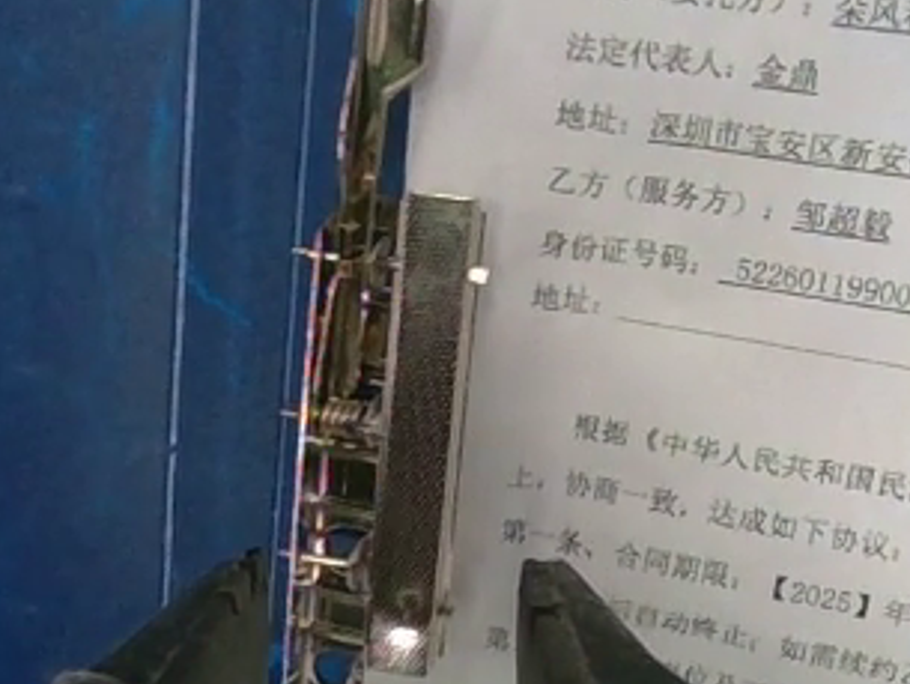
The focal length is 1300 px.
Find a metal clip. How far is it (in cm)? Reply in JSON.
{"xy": [398, 246], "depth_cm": 18.8}
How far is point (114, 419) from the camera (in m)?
0.217
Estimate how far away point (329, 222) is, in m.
0.193
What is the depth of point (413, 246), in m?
0.187
